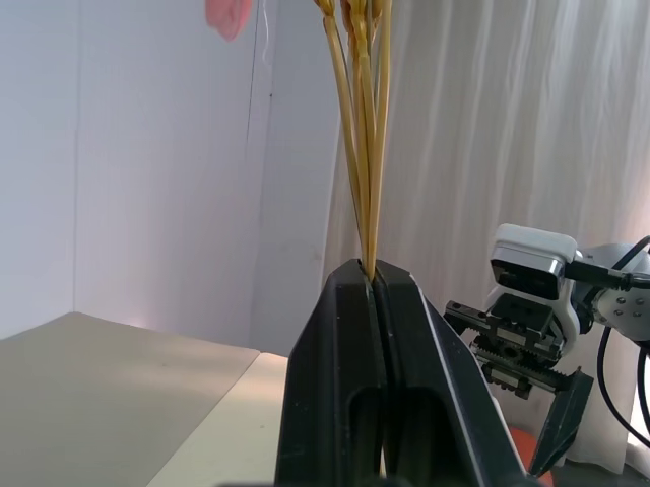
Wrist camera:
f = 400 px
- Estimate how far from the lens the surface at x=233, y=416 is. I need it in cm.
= 54.1
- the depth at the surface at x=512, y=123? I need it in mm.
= 1266
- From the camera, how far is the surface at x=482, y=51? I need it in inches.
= 49.8
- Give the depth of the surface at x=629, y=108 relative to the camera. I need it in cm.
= 118.1
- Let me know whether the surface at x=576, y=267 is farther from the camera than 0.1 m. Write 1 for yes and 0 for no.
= 1
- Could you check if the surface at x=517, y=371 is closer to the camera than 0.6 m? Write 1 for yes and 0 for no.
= 1
